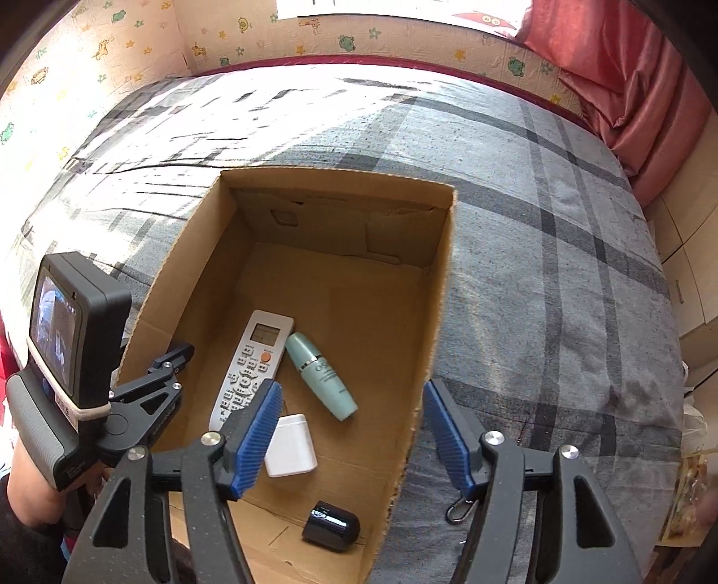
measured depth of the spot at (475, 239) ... 13 inches.
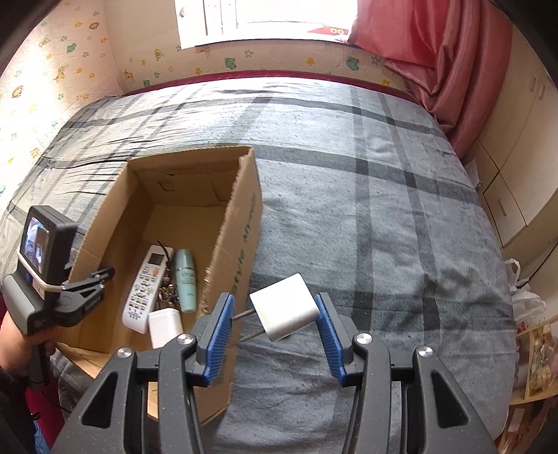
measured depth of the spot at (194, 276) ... 11 inches.
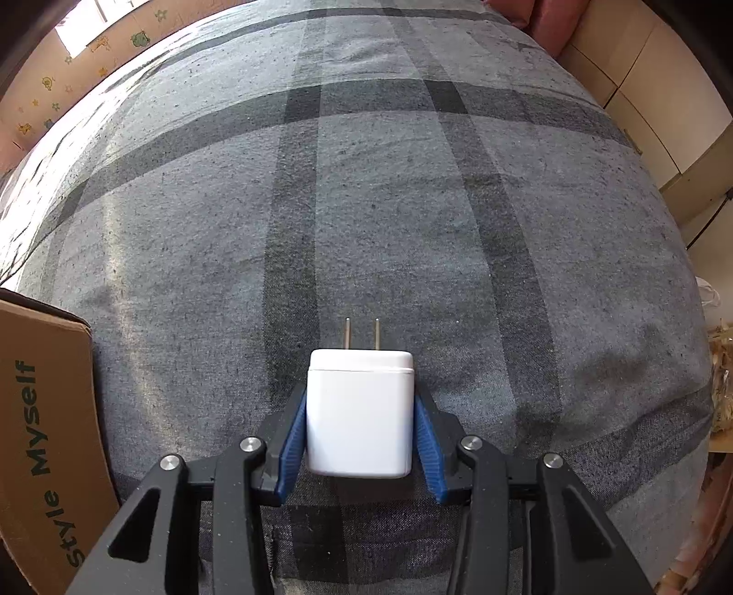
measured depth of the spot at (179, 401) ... 5 inches.
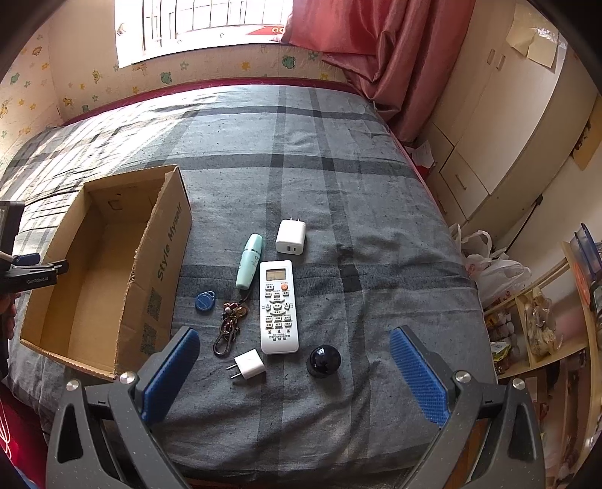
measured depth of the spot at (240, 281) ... 12 inches.
